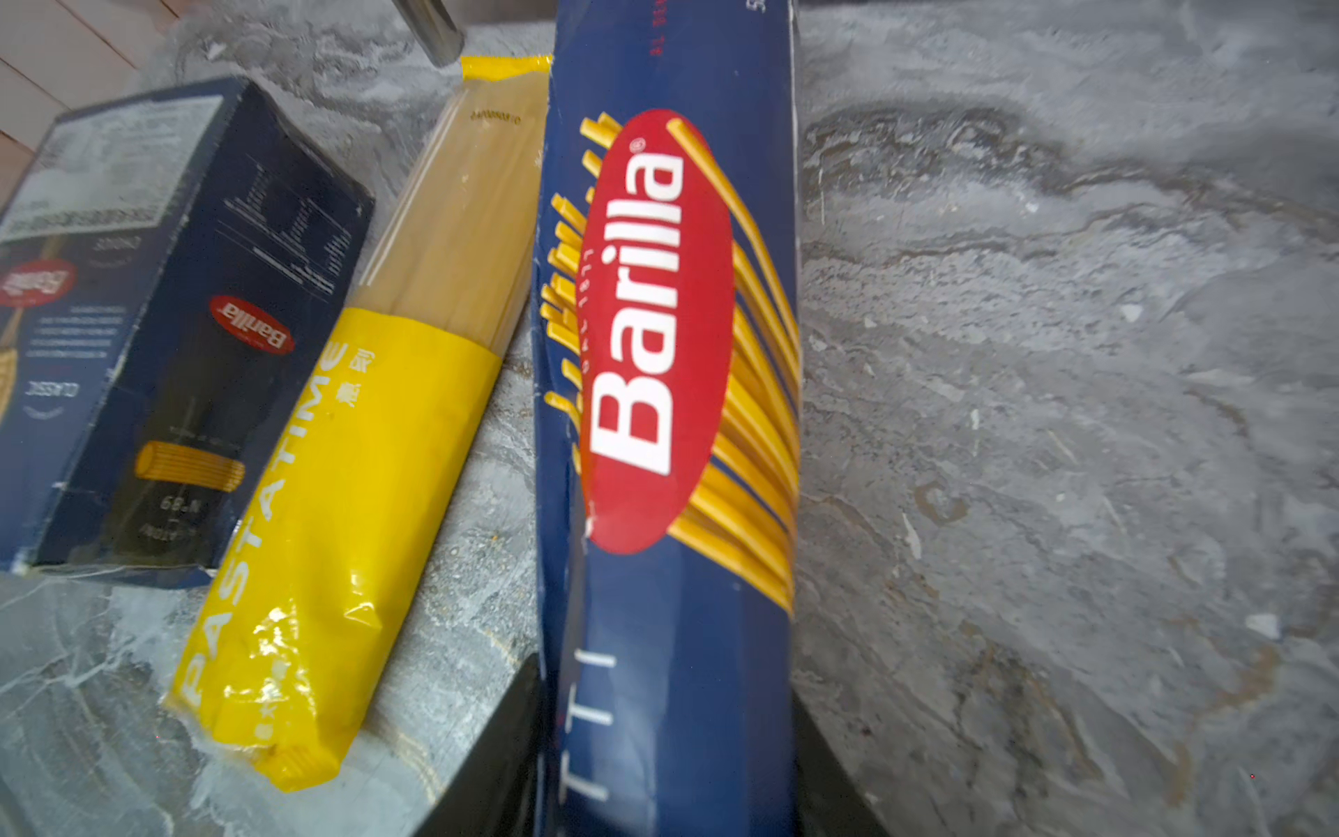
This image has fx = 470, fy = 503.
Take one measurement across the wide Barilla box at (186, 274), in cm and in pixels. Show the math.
Physical size: about 20.6 cm
Opposite edges: (186, 86), (186, 584)
Size in the image = 584 - 86 = 498 px
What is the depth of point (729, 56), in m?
0.106
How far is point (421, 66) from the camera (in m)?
0.303
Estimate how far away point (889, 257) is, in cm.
17.7
